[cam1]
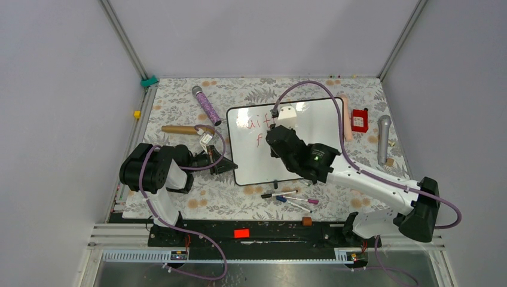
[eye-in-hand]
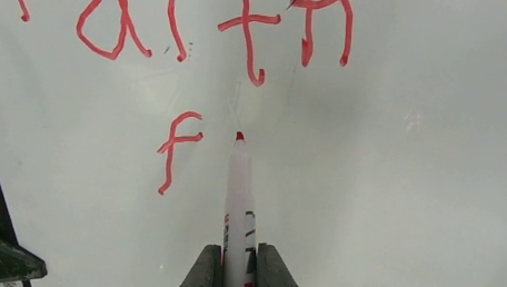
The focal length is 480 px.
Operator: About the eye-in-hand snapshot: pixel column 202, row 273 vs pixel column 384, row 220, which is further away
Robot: pixel column 384, row 220
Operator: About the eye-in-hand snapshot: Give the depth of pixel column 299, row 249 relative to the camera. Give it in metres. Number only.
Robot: 0.260
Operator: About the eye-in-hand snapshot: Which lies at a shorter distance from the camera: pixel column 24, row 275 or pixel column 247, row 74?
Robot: pixel column 247, row 74
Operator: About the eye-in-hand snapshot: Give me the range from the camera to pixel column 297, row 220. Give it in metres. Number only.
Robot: 0.252
